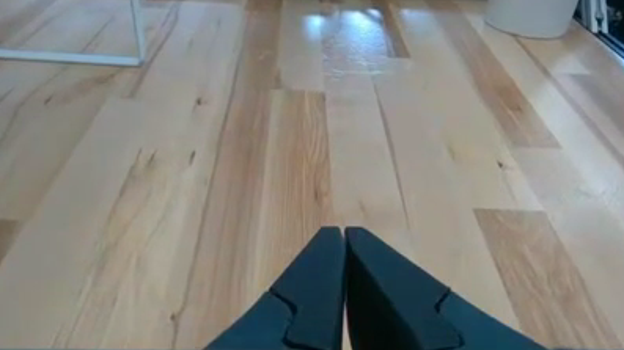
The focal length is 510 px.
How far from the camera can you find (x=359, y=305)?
0.285 ft

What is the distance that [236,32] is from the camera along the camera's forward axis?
544mm

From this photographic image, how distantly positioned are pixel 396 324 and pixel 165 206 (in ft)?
0.88

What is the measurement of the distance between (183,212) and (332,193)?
0.318 ft

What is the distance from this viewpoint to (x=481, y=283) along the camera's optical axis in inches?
11.26

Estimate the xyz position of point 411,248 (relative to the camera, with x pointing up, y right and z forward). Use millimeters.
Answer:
(-44, 58, 304)

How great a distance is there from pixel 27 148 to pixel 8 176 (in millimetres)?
33

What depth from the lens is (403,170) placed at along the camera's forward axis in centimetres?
36.6

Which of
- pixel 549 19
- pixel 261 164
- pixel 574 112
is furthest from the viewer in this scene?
pixel 549 19

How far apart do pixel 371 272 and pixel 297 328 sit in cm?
2.2

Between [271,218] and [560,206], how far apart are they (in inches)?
7.67

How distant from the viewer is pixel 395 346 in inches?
2.72

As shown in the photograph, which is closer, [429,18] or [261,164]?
[261,164]

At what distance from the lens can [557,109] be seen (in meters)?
0.45

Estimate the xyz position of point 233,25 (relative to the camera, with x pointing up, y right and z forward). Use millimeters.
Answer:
(166, -88, 560)

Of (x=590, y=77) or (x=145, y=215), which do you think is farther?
(x=590, y=77)

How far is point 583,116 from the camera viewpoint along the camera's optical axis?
1.462ft

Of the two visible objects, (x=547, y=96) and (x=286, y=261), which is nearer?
(x=286, y=261)

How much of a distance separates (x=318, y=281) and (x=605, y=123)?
44.5 centimetres

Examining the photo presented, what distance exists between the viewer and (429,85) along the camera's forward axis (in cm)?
47.3

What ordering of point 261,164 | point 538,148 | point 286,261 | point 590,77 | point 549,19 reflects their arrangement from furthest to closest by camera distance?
point 549,19 → point 590,77 → point 538,148 → point 261,164 → point 286,261

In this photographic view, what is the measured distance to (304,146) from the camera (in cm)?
37.8

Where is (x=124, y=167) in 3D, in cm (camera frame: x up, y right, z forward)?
(0.5, -12.8, 34.3)
